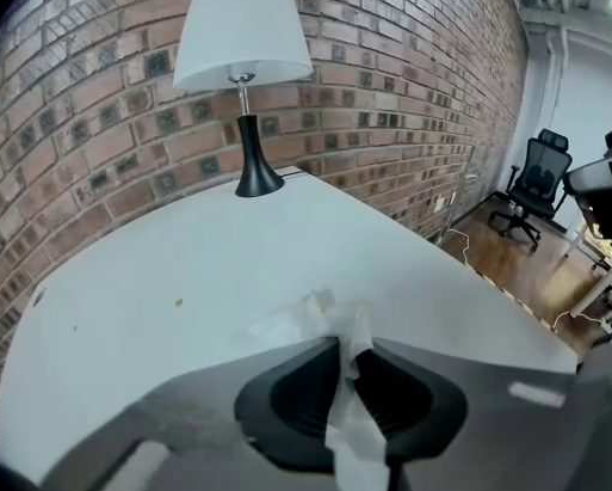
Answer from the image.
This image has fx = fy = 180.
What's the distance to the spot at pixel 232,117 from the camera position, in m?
It's about 0.345 m away.
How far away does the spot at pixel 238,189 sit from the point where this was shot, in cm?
The depth is 34.6 cm.
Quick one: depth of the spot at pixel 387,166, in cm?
Estimated at 61.3 cm.
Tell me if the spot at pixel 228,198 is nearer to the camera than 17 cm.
No
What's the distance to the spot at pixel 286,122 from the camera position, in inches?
The camera is 15.7 in from the spot at pixel 286,122.
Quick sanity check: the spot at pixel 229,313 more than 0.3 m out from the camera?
No
